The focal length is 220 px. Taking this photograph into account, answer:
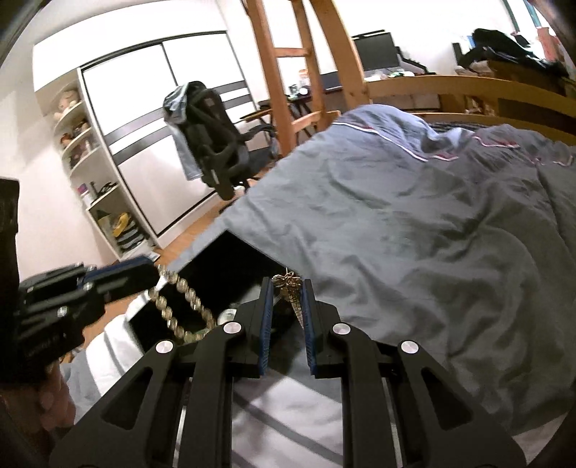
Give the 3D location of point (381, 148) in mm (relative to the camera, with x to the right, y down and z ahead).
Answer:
(196, -177, 417)

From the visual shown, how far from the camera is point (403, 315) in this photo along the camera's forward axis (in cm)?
18.0

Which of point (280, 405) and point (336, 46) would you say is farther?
point (336, 46)

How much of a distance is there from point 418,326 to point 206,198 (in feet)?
7.26

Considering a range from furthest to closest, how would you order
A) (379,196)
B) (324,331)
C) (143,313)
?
(379,196) → (143,313) → (324,331)

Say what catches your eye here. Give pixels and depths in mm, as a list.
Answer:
- box (230, 259): 277 mm
- white striped sheet (288, 414): 149 mm
- wooden bunk ladder (288, 72): 1908 mm

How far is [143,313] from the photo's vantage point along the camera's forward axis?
0.20m

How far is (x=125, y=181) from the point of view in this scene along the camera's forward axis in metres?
1.48

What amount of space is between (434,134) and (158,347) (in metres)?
0.61

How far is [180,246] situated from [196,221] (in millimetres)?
367

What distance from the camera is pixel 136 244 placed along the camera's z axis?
1.77m

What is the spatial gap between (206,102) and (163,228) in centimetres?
122.9

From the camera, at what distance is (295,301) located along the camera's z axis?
127 millimetres

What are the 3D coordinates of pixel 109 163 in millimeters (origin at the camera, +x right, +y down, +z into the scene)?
(-1491, -580, 1337)

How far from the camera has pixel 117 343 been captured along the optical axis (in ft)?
0.69

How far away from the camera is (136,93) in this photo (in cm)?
136.4

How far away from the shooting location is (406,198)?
0.32m
